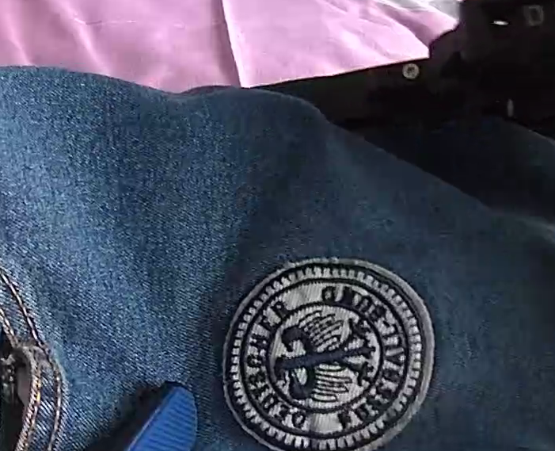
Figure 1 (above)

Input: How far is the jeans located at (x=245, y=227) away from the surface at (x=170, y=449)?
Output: about 0.061 metres
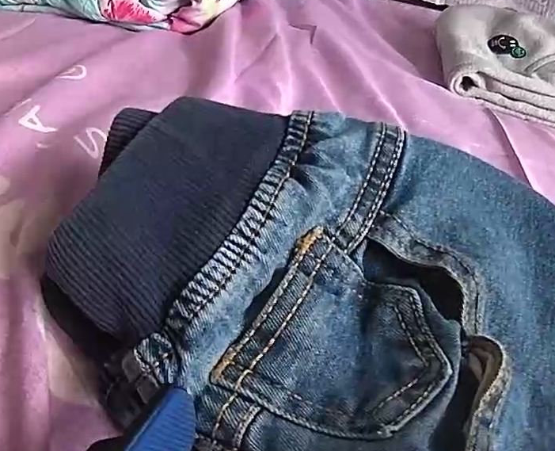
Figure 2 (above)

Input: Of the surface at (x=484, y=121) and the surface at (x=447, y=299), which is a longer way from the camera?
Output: the surface at (x=484, y=121)
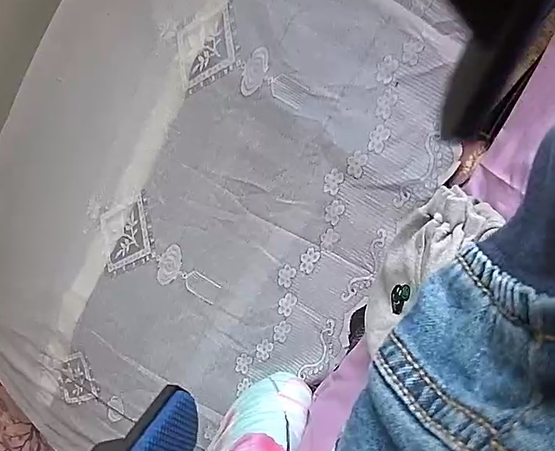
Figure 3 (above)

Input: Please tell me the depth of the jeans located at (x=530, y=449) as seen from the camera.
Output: about 0.056 metres
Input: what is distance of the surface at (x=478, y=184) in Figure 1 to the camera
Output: about 0.149 metres
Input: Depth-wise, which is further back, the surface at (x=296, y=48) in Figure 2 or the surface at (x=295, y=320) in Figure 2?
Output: the surface at (x=296, y=48) in Figure 2
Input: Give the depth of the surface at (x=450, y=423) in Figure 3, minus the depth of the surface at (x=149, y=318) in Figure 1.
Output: -0.052 metres
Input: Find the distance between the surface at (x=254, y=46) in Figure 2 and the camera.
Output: about 0.405 metres
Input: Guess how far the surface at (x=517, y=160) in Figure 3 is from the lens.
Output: about 0.599 metres
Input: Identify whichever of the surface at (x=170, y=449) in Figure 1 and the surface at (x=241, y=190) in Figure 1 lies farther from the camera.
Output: the surface at (x=241, y=190) in Figure 1
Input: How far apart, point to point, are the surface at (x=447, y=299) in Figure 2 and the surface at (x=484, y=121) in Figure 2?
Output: about 0.327 metres
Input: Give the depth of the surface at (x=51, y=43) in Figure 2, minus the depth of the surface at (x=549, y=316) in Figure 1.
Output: 0.245 metres
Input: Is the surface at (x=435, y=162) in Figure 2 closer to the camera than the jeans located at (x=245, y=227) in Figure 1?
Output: no
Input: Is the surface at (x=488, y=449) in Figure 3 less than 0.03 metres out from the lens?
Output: no
